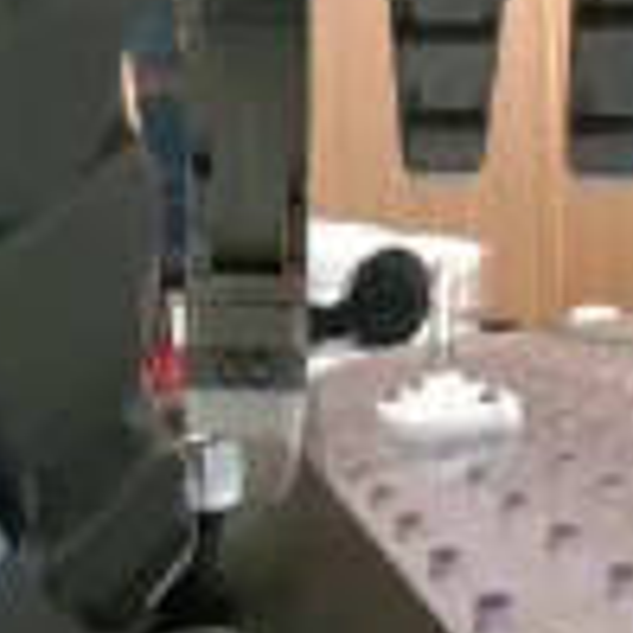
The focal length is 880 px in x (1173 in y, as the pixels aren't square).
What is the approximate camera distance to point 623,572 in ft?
0.483

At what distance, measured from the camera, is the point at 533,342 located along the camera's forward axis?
1.511 feet

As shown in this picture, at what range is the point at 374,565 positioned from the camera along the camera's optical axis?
145 mm

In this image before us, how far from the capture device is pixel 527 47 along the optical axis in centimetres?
285.8

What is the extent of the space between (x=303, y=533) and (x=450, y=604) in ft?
0.106

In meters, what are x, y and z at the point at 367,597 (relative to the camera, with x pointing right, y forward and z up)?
(0.008, 0.133, -0.033)

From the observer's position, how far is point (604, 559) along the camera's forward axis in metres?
0.155

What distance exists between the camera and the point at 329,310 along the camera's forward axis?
3.953 feet

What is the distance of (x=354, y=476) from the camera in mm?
235

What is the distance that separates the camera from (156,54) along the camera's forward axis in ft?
3.640

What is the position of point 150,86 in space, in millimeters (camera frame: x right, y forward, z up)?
(-198, 1108, 206)

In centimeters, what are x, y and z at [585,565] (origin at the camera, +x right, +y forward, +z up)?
(4.9, 15.3, -3.4)

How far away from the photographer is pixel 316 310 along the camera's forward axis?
1199mm

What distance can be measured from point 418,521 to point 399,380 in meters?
0.202
